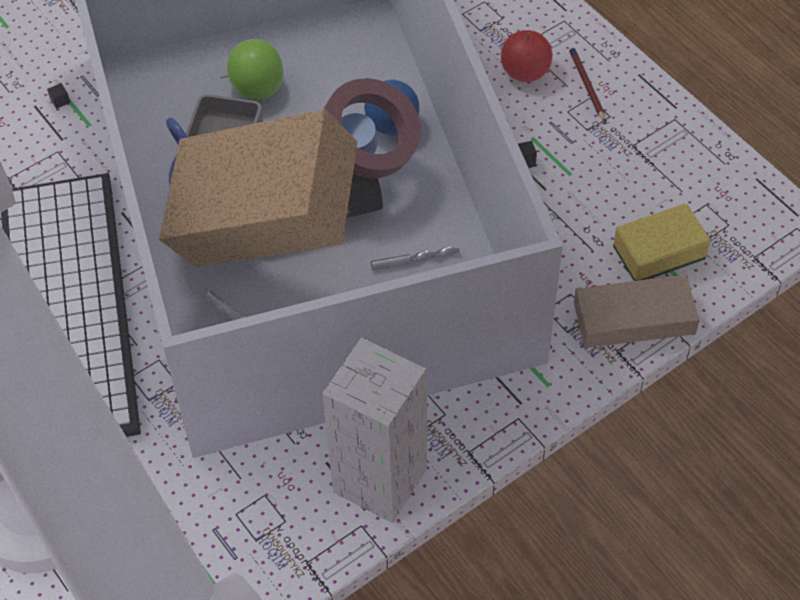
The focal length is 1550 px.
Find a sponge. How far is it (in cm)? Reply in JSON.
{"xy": [661, 243], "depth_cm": 174.5}
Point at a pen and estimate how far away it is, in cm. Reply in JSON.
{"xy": [587, 83], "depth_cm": 191.8}
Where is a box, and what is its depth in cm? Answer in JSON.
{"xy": [377, 429], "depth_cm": 144.4}
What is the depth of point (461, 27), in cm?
168.6
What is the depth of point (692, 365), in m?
2.642
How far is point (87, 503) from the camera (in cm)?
93.3
